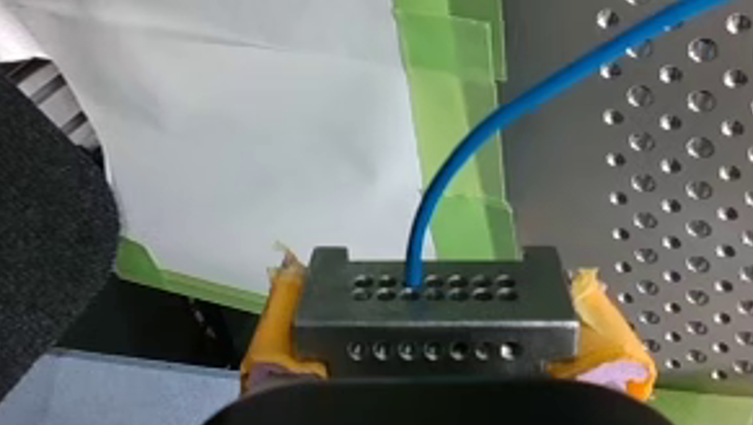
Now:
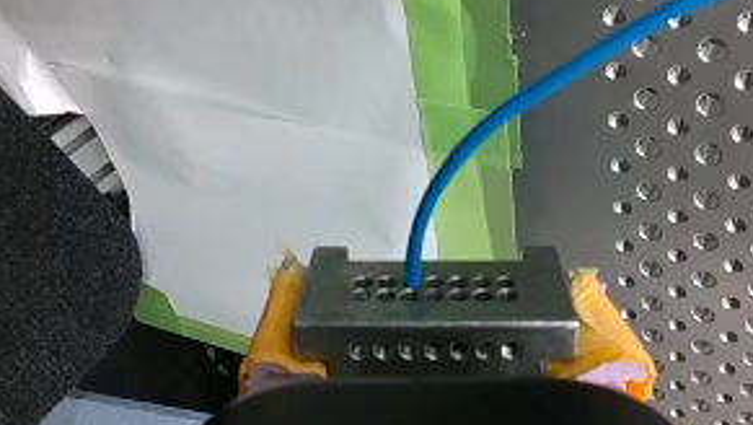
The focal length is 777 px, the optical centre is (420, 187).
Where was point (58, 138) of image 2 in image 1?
[25, 87]
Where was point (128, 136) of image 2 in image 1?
[98, 81]
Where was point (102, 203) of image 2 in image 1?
[74, 154]
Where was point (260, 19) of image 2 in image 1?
out of view
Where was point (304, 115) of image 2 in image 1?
[277, 39]
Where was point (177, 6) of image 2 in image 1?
out of view
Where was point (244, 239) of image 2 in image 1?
[222, 182]
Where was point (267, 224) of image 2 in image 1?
[245, 163]
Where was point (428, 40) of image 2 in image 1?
out of view
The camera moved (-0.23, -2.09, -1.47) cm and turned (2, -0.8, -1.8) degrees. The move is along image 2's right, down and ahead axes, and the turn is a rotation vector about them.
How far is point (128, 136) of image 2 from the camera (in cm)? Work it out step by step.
In image 1: (98, 81)
Lens distortion: small
Without the rotation = (98, 81) rotated by (-2, 0.8, 1.8) degrees = (115, 99)
Shift in y = 99 - 136 = -37 px
Pixels from centre = 99 - 187 = -88 px
Depth = (focal length * move down - pixels from centre * move ahead) / shift = (777 * (-2.09) - (-88) * (-1.47)) / (-37) = (-1623.93 - 129.36) / (-37) = -1753.29 / (-37) = 47.4 cm
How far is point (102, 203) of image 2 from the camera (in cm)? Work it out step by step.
In image 1: (74, 154)
Lens distortion: small
Without the rotation = (74, 154) rotated by (-2, 0.8, 1.8) degrees = (88, 171)
Shift in y = 171 - 203 = -32 px
Pixels from centre = 171 - 187 = -16 px
Depth = (focal length * move down - pixels from centre * move ahead) / shift = (777 * (-2.09) - (-16) * (-1.47)) / (-32) = (-1623.93 - 23.52) / (-32) = -1647.45 / (-32) = 51.5 cm
